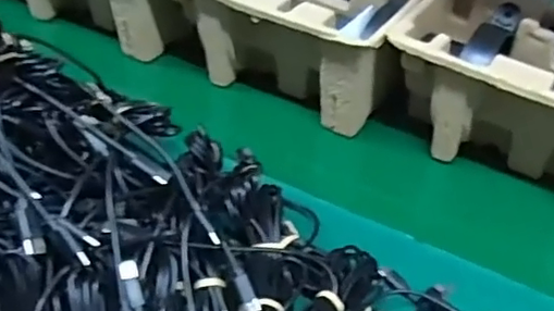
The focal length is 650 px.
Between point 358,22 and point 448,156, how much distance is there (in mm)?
140

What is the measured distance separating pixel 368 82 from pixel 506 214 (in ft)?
0.542

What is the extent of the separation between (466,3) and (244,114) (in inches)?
9.30

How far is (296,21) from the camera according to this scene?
0.528 meters

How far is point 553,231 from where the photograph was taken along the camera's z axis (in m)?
0.526

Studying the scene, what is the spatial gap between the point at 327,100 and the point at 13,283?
1.079 feet

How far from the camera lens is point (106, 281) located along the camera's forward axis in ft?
1.090

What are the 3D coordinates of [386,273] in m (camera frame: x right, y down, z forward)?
(0.077, 0.083, 0.448)

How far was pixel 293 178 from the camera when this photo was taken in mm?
612

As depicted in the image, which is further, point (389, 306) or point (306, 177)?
point (306, 177)

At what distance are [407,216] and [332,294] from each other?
0.597ft

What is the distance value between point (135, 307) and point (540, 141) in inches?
13.72

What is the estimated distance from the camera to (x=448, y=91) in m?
0.510

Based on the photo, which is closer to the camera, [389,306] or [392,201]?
[389,306]

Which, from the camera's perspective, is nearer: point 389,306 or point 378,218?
point 389,306

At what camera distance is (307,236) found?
47.5 cm

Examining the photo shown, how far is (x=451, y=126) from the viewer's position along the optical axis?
1.754 ft

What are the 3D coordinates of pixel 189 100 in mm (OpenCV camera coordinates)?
(-84, -54, 653)

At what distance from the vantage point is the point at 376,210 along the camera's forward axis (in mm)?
573

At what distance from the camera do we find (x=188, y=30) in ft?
2.122

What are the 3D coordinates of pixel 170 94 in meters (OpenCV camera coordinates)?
(-0.103, -0.061, 0.657)

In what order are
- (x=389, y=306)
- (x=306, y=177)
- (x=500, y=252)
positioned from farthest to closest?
(x=306, y=177), (x=500, y=252), (x=389, y=306)

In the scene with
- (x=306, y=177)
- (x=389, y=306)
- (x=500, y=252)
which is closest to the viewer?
(x=389, y=306)
